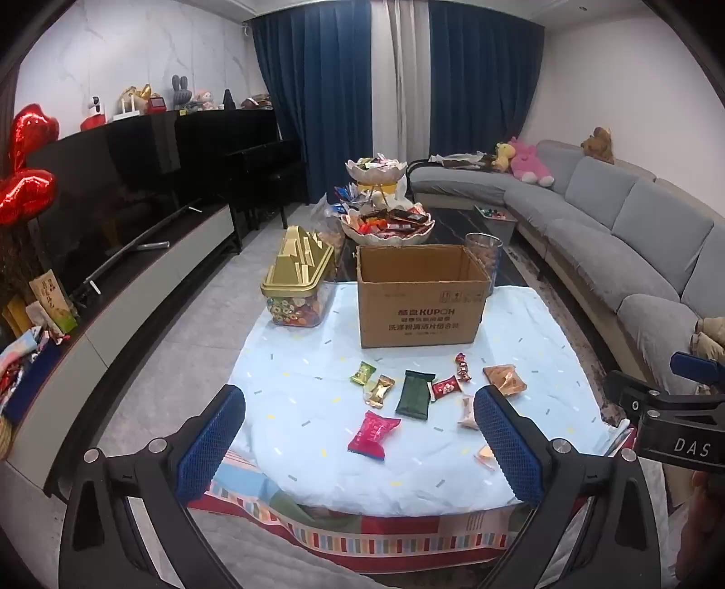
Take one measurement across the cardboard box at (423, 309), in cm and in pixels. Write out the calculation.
True span ≈ 20.8 cm
Edges: (422, 245), (425, 345)
Span in the image = sqrt((425 - 422)^2 + (345 - 245)^2) = 100 px
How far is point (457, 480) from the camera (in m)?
0.320
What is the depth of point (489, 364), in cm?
49.0
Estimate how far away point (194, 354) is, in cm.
110.3
